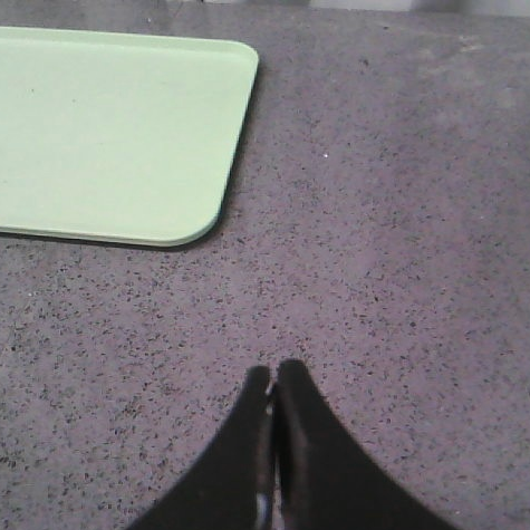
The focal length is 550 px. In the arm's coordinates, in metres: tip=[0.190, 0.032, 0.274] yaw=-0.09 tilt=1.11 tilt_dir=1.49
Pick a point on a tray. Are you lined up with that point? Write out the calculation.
Tray: pixel (58, 133)
Going straight down, the gripper lands: below the image
Error right in the image ~ -0.183 m
Error up in the image ~ 0.323 m
Image right, in the arm's axes = (cos(yaw), sin(yaw)) = (cos(-0.09), sin(-0.09)) = (0.996, -0.090)
Image up, in the arm's axes = (-sin(yaw), cos(yaw)) = (0.090, 0.996)
Move = error right * image right + error up * image up = -0.183 * (0.996, -0.090) + 0.323 * (0.090, 0.996) = (-0.153, 0.338) m
Goal = tip + move = (0.190, 0.032) + (-0.153, 0.338) = (0.037, 0.370) m
Distance to move = sqrt((-0.153)**2 + 0.338**2) = 0.371 m
Lined up (within 0.02 m)? 0.371 >= 0.02, so no
